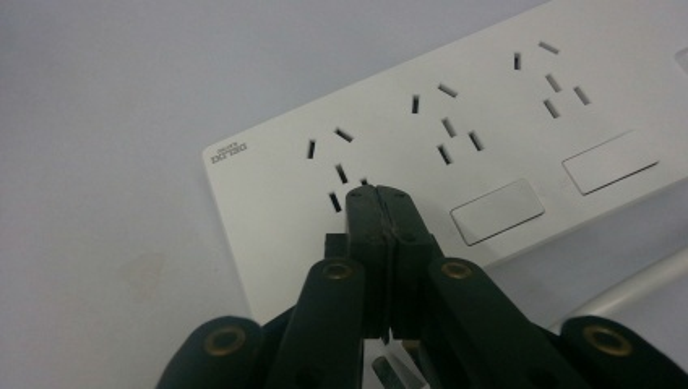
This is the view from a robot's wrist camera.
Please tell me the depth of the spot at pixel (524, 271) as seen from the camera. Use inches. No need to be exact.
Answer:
5 inches
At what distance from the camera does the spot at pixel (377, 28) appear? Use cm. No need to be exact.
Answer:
18 centimetres
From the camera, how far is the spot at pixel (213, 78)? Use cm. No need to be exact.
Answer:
18 centimetres
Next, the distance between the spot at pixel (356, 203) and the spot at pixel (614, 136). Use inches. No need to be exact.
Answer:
4 inches
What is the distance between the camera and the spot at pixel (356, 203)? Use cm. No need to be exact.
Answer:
9 centimetres
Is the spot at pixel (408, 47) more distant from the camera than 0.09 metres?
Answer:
yep
